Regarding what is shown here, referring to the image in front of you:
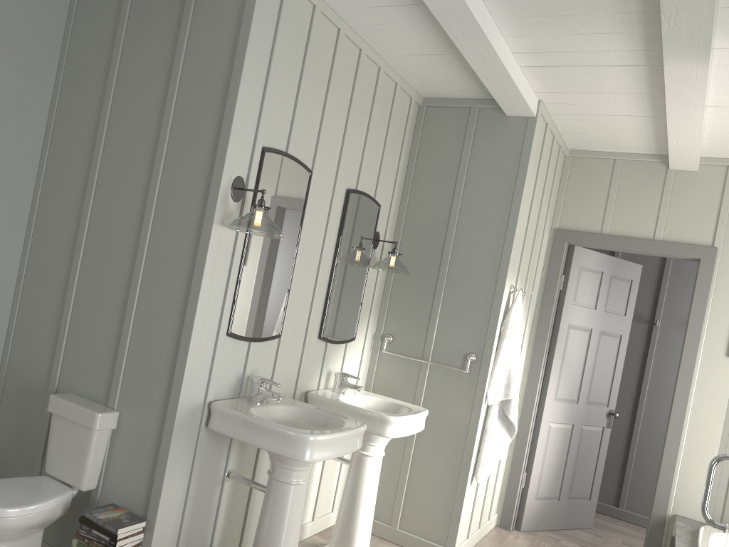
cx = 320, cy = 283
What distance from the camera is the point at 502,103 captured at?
11.7ft

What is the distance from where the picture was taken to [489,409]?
12.5ft

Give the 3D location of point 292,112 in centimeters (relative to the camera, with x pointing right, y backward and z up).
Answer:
(-13, -290, 78)

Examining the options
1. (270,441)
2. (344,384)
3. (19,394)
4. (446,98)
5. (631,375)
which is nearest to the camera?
(270,441)

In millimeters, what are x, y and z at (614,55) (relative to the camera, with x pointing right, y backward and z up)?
(1367, -2928, 1058)

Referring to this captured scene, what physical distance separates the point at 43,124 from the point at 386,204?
6.44ft

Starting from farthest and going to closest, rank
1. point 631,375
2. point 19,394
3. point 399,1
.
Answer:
point 631,375 → point 19,394 → point 399,1

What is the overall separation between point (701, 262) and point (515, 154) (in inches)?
58.8

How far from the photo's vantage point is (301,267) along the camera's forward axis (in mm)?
3176

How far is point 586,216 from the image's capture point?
4.47 m

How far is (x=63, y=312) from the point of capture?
9.62 ft

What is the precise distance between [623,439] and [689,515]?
142 centimetres

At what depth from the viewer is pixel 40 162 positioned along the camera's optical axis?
3.13 metres

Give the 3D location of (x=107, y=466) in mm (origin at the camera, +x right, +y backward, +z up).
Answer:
(-918, -2713, -791)

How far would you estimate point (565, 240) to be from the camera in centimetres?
451

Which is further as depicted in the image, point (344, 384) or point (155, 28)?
point (344, 384)

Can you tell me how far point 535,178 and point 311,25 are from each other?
1.81 metres

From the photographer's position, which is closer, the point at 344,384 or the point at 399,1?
the point at 399,1

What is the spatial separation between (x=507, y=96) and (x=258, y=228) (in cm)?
180

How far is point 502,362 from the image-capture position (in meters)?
3.73

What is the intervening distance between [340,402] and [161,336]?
1072 mm

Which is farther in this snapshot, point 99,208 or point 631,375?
point 631,375

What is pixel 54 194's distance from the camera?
10.1 feet
